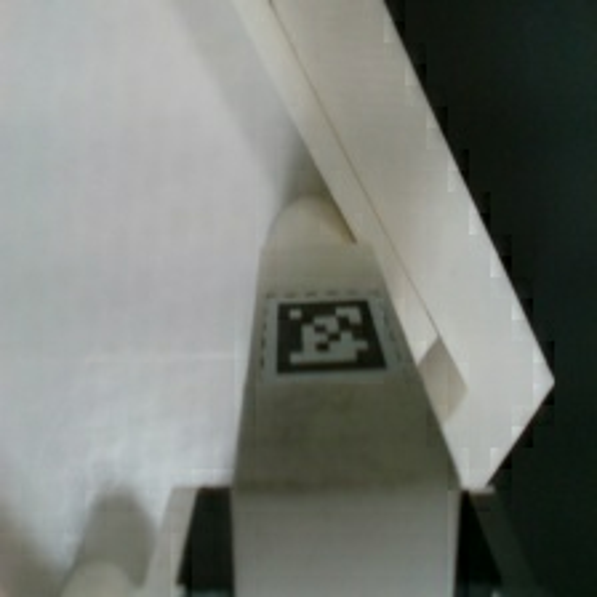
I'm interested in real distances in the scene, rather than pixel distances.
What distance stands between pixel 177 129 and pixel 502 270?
101 millimetres

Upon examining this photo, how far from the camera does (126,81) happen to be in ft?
0.42

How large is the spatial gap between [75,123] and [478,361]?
130 mm

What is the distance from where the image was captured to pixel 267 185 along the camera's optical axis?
0.14 metres

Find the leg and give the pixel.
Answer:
(329, 334)

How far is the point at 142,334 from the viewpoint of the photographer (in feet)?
0.48

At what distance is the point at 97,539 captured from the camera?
0.531 feet

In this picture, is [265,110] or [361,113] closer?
[361,113]

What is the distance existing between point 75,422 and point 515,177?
162 mm

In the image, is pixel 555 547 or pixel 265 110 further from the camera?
pixel 555 547

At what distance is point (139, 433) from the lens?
6.06 inches

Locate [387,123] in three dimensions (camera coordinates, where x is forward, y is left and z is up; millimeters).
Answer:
(111, -22, 25)

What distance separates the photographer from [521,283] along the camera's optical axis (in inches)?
6.02

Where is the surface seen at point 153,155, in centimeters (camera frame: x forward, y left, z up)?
(13.4, 4.8, 2.5)

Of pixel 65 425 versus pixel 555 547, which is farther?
pixel 555 547

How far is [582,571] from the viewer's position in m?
0.18

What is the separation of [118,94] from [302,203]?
6.0 centimetres

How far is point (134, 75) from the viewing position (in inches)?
5.08
